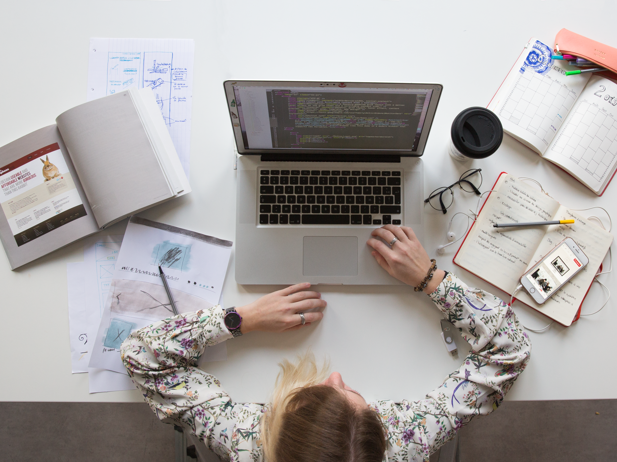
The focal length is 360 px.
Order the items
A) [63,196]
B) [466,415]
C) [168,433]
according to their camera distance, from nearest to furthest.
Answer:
[466,415]
[63,196]
[168,433]

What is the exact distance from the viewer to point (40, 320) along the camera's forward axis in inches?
36.0

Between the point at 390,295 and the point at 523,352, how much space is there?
324 millimetres

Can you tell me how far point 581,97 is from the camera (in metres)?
0.91

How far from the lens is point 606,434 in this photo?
53.1 inches

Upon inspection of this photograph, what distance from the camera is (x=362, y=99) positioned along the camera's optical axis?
0.72 meters

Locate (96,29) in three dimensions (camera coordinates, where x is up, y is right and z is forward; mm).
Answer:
(537, -564, 980)

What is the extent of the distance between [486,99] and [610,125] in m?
0.32

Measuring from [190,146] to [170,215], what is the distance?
0.19 m

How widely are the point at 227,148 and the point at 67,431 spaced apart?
1.30 m

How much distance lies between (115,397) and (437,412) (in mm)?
749

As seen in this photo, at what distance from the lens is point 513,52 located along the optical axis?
3.10 ft

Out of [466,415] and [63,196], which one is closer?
[466,415]

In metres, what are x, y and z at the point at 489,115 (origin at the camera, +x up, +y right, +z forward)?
(0.27, 0.43, 0.83)

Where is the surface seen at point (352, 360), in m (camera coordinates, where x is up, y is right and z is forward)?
(-0.31, 0.11, 0.86)

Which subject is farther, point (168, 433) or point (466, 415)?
point (168, 433)

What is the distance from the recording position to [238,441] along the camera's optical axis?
750mm

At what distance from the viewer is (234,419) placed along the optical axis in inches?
30.7

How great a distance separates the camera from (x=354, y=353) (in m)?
0.87

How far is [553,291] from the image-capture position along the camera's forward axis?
0.85 m

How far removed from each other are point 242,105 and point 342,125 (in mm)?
218

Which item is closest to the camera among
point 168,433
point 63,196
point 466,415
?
point 466,415
